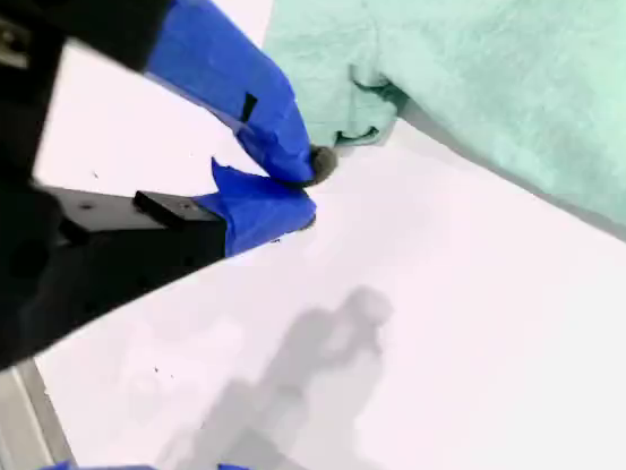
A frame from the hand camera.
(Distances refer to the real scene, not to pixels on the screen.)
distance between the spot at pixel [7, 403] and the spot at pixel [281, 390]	19 centimetres
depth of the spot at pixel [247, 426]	17 centimetres
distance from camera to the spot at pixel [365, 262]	16 centimetres
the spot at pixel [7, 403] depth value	25 centimetres
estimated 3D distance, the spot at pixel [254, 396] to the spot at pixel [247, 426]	1 centimetre
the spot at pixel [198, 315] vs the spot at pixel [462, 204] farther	the spot at pixel [198, 315]
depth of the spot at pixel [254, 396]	17 centimetres
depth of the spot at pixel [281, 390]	16 centimetres
